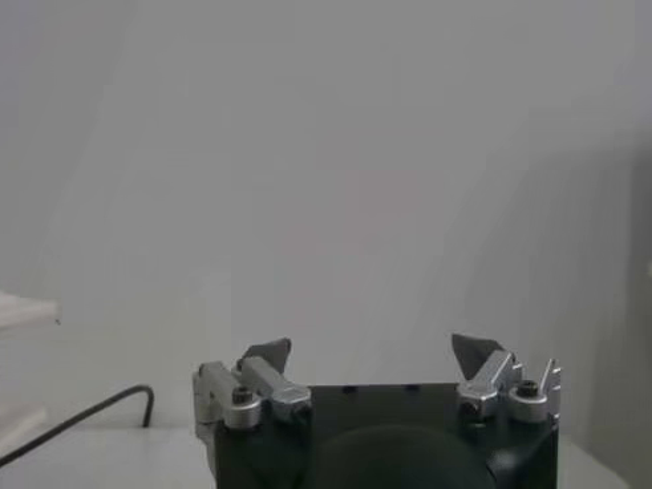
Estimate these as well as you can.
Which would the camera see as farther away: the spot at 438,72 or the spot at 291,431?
The spot at 438,72
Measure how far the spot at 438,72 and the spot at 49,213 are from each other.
501mm
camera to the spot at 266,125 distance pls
542mm
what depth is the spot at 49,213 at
541mm
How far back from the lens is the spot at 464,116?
545mm
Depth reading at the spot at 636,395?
556mm
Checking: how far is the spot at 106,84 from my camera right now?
541mm
